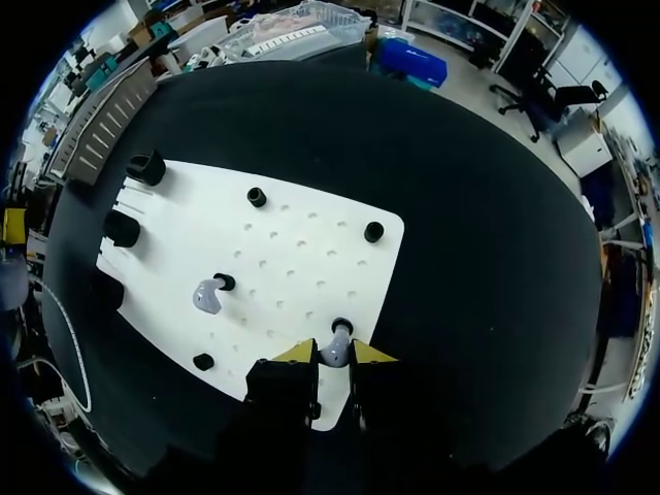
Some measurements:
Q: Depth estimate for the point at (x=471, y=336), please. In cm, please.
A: 13.3 centimeters
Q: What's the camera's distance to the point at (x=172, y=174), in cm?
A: 15.0 centimeters
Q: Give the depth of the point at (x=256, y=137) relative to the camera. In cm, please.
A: 16.1 centimeters
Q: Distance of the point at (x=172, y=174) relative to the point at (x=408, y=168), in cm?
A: 20.9 centimeters
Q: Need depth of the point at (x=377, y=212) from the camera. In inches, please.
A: 5.6 inches
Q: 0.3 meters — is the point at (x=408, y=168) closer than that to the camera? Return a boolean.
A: true
